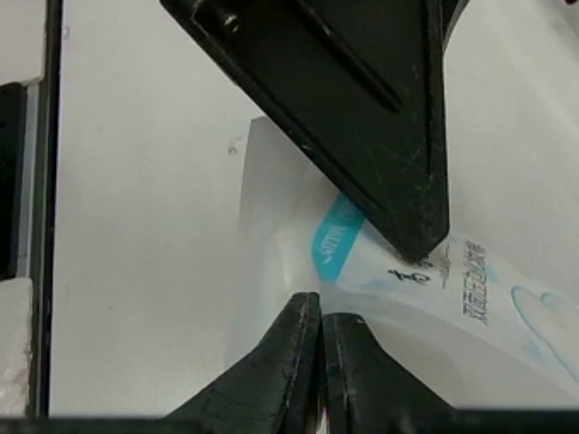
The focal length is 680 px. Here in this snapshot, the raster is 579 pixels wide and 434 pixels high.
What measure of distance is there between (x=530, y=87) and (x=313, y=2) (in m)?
0.367

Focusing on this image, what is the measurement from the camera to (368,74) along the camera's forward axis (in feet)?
0.530

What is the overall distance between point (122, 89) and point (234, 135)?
0.119 m

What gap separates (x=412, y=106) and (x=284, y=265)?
0.163 ft

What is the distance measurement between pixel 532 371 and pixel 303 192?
70mm

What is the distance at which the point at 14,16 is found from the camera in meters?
0.642

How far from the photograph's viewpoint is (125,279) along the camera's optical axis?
457 millimetres

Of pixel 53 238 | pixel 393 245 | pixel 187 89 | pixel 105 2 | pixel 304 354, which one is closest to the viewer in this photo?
pixel 304 354

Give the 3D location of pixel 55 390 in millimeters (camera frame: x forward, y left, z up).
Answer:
(420, 144, -107)

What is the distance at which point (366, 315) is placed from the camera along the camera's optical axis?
141 millimetres

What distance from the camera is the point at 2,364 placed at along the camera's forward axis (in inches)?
17.23

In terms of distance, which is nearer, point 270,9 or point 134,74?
point 270,9

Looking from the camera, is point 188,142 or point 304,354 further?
point 188,142

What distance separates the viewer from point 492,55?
51.1 centimetres

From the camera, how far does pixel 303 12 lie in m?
0.162

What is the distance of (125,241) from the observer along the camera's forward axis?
0.475 m

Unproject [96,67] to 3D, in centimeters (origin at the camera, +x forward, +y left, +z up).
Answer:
(58.6, 16.6, 12.9)

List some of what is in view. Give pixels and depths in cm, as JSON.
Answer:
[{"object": "packet", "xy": [532, 322], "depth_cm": 14.4}]
